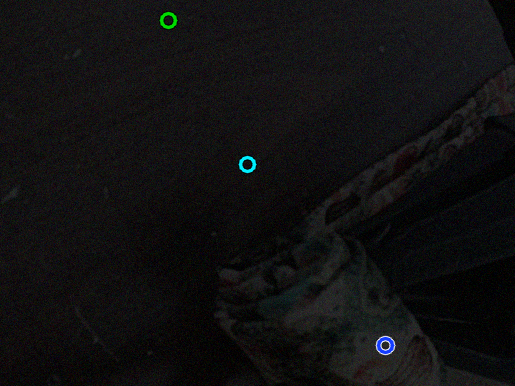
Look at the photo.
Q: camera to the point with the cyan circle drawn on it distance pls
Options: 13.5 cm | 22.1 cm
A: 13.5 cm
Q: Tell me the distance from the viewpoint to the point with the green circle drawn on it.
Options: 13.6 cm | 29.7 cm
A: 13.6 cm
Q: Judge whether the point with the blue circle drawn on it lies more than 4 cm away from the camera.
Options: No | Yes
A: Yes
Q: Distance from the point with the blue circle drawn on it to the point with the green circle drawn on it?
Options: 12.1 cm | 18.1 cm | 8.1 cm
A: 12.1 cm
